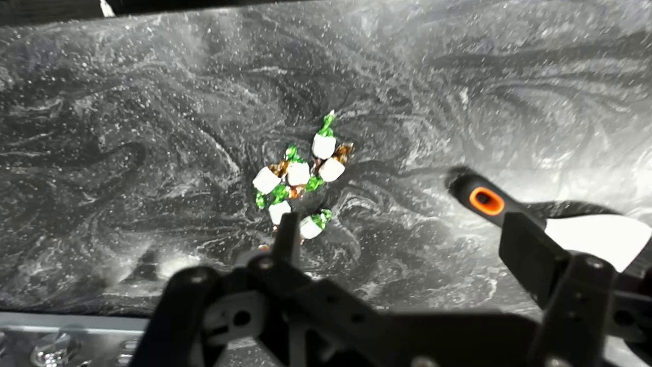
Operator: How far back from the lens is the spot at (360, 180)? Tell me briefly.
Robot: 385 mm from the camera.
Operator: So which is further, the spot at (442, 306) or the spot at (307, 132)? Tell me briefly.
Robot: The spot at (442, 306), it's more distant.
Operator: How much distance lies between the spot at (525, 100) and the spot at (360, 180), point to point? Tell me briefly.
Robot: Approximately 184 mm.
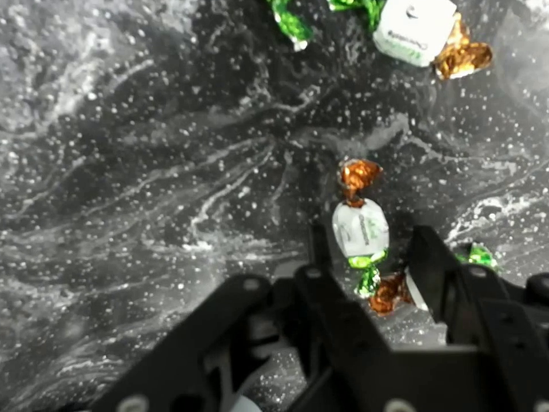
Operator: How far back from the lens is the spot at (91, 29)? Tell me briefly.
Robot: 139 mm from the camera.
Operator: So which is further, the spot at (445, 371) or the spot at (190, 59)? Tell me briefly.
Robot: The spot at (190, 59), it's more distant.
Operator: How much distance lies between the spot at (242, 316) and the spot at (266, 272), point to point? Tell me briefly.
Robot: Approximately 79 mm.
